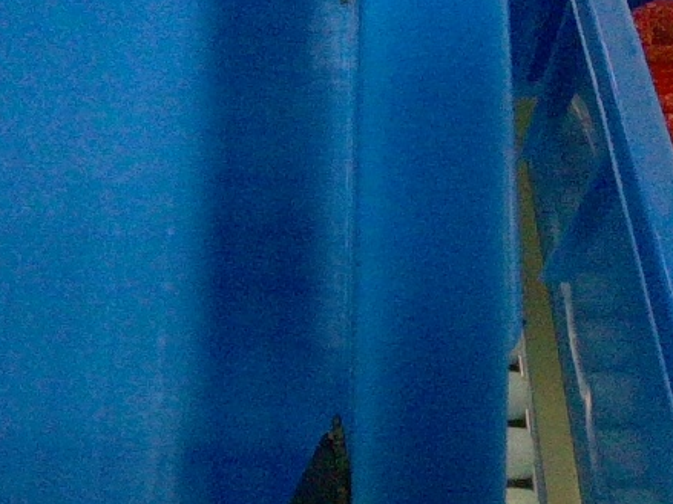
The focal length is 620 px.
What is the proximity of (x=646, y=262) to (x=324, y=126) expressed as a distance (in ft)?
0.427

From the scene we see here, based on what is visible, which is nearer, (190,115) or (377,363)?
(377,363)

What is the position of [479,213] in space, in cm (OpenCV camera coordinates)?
(1.5, -0.4, 6.6)

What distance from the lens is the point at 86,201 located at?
24.2 centimetres

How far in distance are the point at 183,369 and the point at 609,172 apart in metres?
0.178

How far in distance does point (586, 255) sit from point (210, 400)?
18.2 cm

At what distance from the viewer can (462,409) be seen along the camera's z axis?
0.063 meters

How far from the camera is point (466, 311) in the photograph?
0.209 feet

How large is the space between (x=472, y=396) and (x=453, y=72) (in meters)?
0.035

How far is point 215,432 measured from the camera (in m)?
0.215

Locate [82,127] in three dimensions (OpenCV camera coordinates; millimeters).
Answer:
(-104, -51, 251)

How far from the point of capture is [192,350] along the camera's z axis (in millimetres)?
225

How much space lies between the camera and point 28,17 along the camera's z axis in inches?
10.43

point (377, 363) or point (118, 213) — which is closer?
point (377, 363)

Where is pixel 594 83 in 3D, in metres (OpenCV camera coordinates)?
(0.102, -0.066, 0.252)

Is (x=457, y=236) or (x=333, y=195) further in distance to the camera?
(x=333, y=195)

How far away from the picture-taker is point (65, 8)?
0.875 ft

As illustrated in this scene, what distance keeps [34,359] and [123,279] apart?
44 millimetres

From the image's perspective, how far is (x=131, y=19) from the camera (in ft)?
0.875

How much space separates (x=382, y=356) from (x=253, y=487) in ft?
0.544

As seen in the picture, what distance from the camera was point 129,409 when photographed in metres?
0.218
